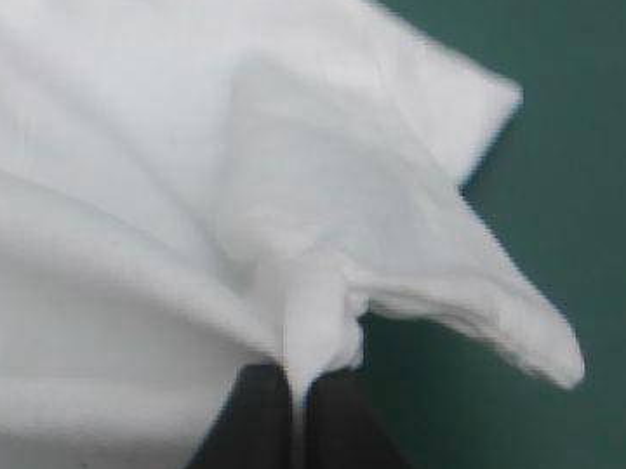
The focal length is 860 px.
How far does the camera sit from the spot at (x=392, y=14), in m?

~0.341 m

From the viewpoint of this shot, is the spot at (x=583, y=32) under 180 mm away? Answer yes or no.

no

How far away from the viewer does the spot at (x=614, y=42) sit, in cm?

~33.2 cm

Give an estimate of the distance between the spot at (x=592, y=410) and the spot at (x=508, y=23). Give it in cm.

~15.0 cm

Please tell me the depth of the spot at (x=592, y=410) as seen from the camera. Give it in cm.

~31.8 cm

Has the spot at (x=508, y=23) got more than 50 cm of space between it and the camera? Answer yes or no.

no

